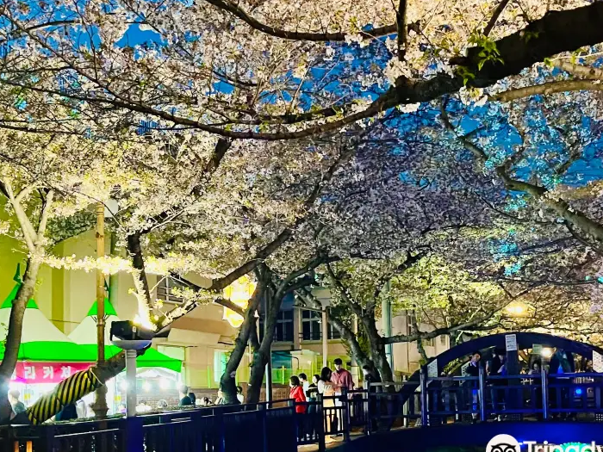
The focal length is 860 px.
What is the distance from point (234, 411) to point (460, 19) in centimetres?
961

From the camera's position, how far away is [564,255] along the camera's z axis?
27.0m

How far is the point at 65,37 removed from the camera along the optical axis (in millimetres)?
12091

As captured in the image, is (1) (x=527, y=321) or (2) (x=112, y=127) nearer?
(2) (x=112, y=127)

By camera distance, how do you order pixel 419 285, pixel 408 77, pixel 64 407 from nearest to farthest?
pixel 408 77
pixel 64 407
pixel 419 285

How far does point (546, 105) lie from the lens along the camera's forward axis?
716 inches

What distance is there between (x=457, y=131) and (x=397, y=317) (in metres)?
39.9

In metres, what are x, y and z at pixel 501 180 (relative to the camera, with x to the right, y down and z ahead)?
(4.25, -0.97, 18.32)

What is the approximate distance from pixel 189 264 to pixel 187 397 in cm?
410

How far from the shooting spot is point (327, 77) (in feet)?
57.5

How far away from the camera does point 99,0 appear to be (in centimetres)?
1161

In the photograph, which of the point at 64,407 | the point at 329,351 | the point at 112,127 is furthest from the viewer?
the point at 329,351

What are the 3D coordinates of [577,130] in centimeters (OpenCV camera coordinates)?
(593, -205, 1856)

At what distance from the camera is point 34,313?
18753mm

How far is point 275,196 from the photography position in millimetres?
20499

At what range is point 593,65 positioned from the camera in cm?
1294

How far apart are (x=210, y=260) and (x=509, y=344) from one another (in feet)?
28.8

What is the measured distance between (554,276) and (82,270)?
54.2 feet

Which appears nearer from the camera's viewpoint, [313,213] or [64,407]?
[64,407]

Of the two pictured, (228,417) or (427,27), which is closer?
(427,27)

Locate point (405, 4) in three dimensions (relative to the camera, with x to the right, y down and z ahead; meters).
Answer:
(0.89, -1.90, 7.42)

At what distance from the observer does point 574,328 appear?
41616 millimetres

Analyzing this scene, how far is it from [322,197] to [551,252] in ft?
25.9
